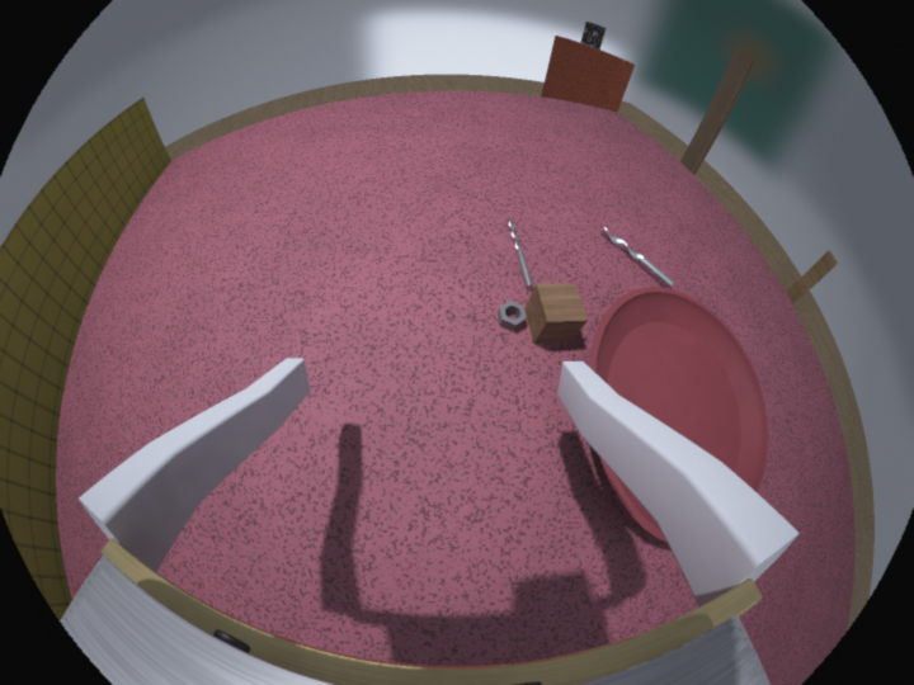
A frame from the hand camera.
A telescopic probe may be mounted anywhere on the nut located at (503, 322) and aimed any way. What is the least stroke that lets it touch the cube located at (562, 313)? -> 0.004 m.
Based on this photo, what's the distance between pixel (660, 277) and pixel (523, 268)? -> 0.135 m.
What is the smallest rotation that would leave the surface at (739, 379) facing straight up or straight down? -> 38°.
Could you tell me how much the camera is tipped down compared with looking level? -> 62°.
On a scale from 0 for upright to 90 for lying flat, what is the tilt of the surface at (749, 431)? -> 52°.
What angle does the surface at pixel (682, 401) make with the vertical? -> 90°.
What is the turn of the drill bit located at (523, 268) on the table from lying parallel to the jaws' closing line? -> 85°.
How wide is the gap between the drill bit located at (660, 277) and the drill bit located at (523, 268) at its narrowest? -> 0.087 m.
